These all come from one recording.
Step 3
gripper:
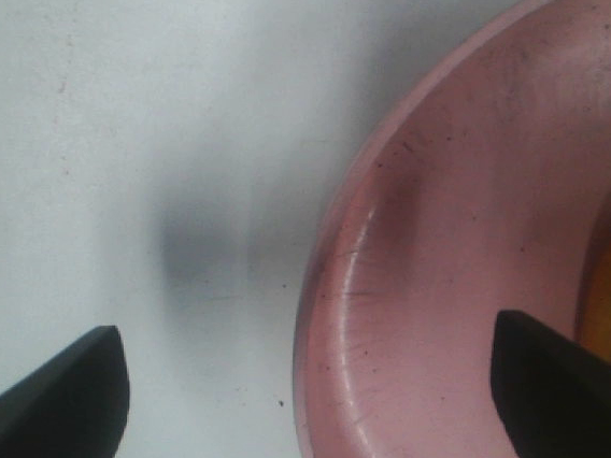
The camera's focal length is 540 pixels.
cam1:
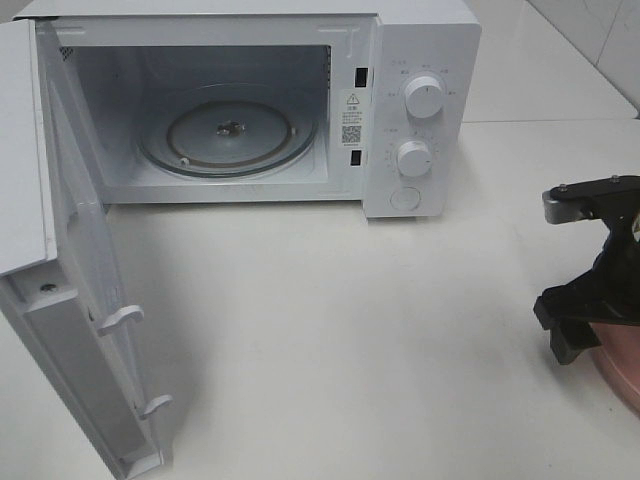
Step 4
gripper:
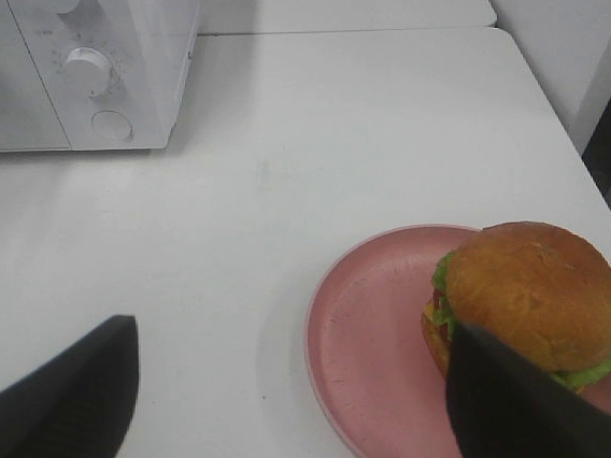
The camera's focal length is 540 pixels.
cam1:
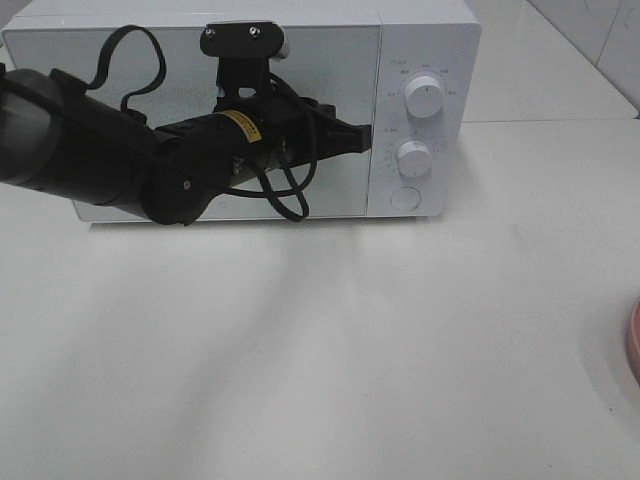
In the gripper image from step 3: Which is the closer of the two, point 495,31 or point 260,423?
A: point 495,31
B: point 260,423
A
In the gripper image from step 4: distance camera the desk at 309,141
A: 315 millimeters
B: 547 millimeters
B
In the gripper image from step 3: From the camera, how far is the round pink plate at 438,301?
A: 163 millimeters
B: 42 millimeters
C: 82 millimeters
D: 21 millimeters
A
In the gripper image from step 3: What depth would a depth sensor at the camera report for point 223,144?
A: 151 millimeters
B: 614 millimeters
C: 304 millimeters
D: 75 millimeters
A
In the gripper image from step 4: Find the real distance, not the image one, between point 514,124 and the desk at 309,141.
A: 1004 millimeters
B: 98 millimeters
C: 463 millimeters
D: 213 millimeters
D
